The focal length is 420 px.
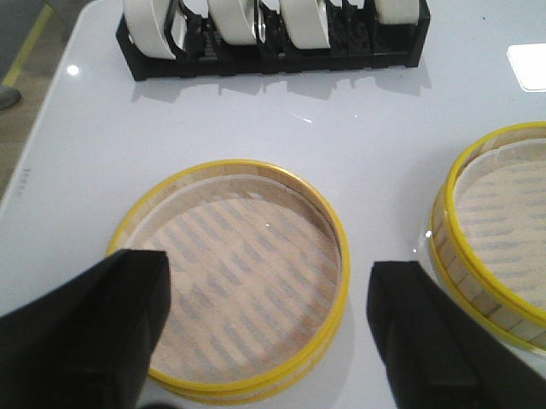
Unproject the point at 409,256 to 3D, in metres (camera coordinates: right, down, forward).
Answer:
(0.138, 0.073, 0.427)

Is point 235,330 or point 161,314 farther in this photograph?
point 235,330

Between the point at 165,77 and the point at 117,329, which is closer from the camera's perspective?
the point at 117,329

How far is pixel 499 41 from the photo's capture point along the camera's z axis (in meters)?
0.598

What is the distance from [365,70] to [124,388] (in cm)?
56.6

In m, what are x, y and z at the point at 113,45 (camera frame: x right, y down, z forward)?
(-0.249, -0.217, 0.653)

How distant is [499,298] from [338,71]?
1.202 feet

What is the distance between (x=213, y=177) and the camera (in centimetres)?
45.4

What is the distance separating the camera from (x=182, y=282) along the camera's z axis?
420mm

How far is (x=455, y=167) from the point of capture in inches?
15.97

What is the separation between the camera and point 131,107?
22.59 inches

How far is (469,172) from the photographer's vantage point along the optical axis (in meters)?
0.430

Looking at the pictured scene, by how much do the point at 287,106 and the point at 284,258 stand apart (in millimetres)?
224

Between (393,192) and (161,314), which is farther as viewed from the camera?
(393,192)

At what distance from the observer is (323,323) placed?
356 mm

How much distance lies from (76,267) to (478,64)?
0.564 m

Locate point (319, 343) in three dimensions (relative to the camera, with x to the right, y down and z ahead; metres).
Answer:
(0.037, 0.128, 0.338)

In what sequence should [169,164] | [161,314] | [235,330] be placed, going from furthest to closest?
[169,164], [235,330], [161,314]

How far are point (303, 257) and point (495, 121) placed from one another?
301 millimetres

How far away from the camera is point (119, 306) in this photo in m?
0.089

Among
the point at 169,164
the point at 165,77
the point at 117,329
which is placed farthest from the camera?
the point at 165,77

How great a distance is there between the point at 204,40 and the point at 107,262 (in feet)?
1.868

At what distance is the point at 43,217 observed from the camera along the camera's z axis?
482 mm
